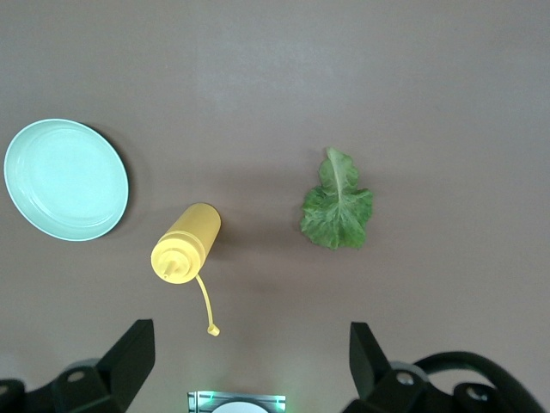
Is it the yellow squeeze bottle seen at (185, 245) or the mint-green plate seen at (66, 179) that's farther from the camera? The mint-green plate is deeper.
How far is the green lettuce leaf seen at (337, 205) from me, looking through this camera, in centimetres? 53.3 cm, roughly.
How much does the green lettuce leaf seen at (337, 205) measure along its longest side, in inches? 6.1 in end to end.
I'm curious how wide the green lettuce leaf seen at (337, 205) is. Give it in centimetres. Approximately 10.8 cm.
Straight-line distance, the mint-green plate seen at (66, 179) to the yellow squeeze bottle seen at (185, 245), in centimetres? That's roughly 29.4 cm.
